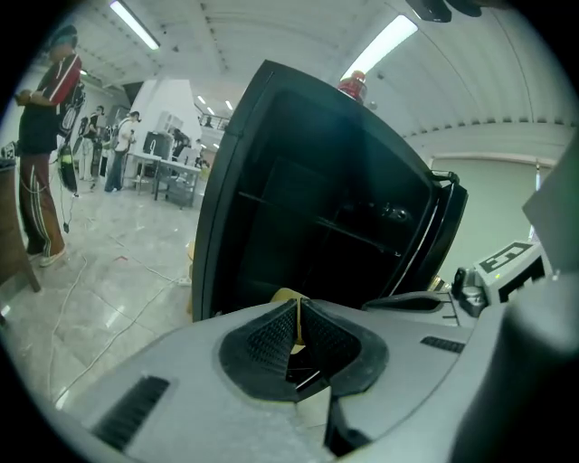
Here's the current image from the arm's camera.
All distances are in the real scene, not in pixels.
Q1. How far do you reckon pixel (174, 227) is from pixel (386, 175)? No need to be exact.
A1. Best guess: 87 inches.

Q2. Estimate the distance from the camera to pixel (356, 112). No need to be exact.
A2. Close to 5 inches.

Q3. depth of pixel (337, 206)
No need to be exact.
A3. Estimated at 18 inches.

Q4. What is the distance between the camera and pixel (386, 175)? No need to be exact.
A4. Pixel (386, 175) sits about 9 inches away.

